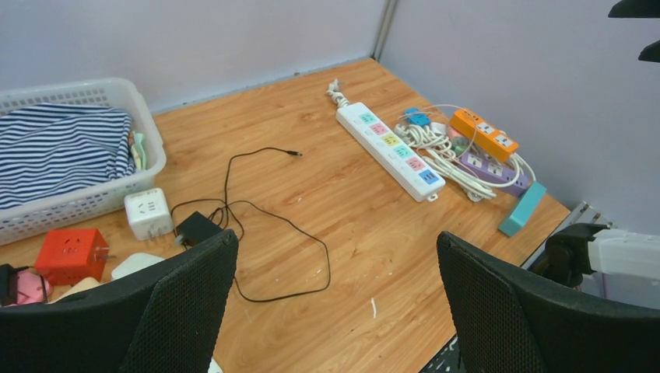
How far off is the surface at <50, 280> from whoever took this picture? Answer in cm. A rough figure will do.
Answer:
Approx. 46 cm
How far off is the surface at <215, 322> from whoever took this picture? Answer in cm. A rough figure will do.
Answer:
Approx. 12 cm
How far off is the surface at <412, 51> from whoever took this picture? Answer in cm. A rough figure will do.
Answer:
Approx. 101 cm
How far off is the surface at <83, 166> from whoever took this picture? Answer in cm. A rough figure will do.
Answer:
Approx. 55 cm
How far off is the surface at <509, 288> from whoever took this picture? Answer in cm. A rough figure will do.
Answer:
Approx. 8 cm
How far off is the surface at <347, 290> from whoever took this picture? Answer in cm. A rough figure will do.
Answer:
Approx. 55 cm
